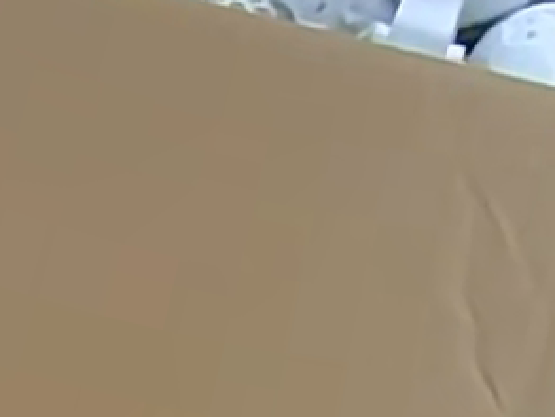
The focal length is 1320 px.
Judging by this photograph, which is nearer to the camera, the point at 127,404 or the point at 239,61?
the point at 239,61

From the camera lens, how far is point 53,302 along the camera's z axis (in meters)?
0.412

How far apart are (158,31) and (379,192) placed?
0.258 ft

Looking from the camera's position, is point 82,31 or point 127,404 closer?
point 82,31

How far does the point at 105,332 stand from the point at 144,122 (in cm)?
7.1

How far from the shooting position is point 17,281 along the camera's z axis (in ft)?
1.353

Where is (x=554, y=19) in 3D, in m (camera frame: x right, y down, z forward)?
(0.091, -0.062, 0.427)

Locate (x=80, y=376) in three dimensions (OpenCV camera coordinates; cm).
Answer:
(-6.1, 5.2, 41.9)

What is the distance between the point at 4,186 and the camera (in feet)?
1.332

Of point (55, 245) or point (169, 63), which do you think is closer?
point (169, 63)

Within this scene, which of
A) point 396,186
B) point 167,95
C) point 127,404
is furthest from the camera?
point 127,404

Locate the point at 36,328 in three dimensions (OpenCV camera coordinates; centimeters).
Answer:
(-7.4, 3.7, 41.6)

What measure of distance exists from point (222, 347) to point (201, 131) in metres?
0.070

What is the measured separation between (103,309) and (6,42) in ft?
0.278

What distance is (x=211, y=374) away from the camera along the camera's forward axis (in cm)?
40.9

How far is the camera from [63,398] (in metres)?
0.424

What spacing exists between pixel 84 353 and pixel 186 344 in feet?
0.110

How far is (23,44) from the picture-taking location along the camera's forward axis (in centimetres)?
39.0

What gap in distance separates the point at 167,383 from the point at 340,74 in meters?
0.125

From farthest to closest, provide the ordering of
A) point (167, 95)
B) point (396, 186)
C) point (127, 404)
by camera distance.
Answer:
1. point (127, 404)
2. point (167, 95)
3. point (396, 186)

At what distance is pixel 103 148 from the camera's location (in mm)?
391

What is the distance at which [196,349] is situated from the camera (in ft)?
1.332

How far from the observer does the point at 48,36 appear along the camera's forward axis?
38.6 centimetres
